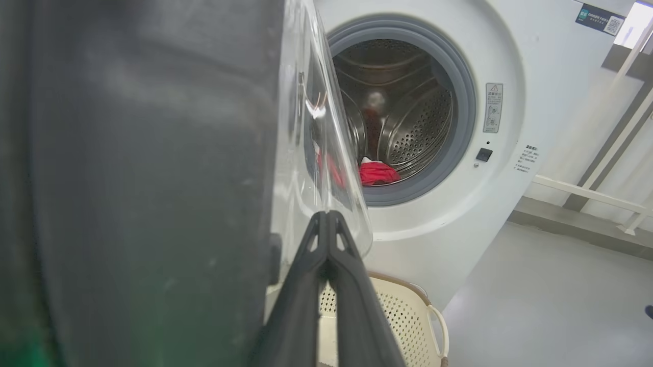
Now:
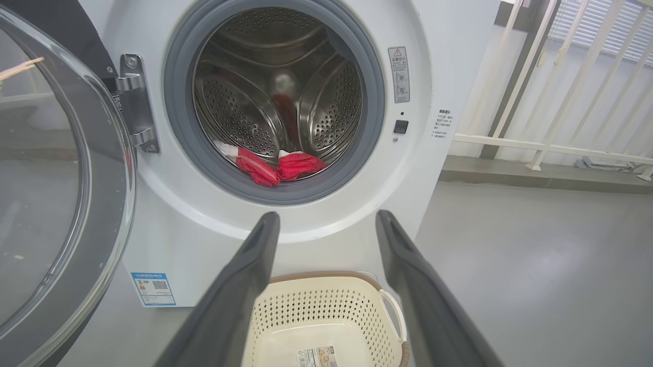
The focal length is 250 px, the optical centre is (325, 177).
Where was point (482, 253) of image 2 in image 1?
[545, 307]
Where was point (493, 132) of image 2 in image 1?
[583, 182]
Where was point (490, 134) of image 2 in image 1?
[579, 184]
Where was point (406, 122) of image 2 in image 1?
[490, 151]
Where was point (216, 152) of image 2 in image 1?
[311, 147]
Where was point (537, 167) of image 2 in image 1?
[631, 231]
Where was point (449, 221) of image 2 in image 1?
[513, 265]
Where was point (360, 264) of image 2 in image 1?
[413, 277]
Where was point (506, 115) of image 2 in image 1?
[603, 166]
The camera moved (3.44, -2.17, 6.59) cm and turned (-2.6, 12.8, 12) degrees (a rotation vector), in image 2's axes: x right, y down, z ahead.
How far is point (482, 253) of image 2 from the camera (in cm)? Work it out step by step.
In image 1: (545, 307)
Lens distortion: too large to triangulate
Depth by eye ≈ 84.3 cm
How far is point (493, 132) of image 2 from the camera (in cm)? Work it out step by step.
In image 1: (583, 182)
Lens distortion: too large to triangulate
Depth by eye ≈ 141.1 cm
